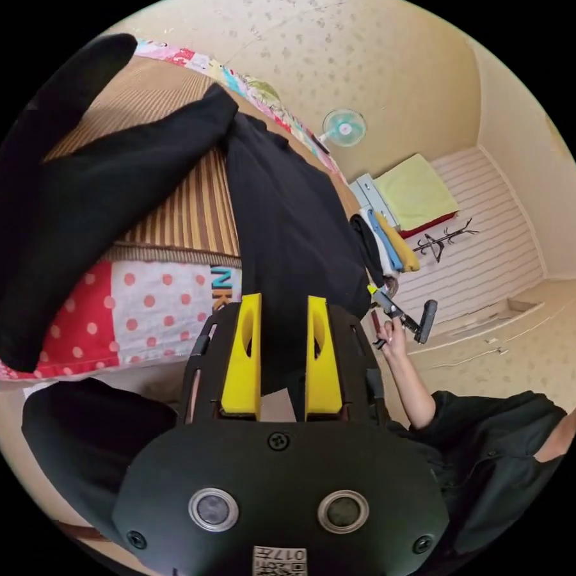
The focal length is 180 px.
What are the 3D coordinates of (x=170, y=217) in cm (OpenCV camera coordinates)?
(-10.6, -6.5, 13.7)

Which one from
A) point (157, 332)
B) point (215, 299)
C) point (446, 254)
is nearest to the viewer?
point (157, 332)

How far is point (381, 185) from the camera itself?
204.1 cm

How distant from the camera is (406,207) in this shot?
6.218 feet

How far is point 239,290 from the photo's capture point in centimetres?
18.4

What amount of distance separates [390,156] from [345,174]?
66.5 cm

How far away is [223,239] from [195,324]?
0.088 metres

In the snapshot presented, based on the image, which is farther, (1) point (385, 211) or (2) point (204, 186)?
(1) point (385, 211)

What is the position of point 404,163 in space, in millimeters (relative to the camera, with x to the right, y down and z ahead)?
(1546, -1699, 1796)

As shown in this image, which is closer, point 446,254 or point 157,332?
point 157,332

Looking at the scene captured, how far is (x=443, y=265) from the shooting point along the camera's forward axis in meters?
1.842

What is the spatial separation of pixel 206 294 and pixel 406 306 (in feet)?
8.901

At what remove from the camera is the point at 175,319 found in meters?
0.129

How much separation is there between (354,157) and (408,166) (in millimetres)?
786

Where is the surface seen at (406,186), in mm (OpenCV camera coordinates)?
(1530, -1343, 1841)

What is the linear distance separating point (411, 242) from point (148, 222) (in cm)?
272.3

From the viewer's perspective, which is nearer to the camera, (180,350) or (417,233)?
(180,350)

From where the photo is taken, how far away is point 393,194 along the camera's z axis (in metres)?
1.962

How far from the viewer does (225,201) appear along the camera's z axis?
0.660 feet

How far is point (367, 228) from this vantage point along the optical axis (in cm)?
78.3

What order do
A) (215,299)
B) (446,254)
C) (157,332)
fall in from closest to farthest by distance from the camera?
(157,332) → (215,299) → (446,254)

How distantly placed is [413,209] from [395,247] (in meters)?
1.716

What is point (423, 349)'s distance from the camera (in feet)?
4.588
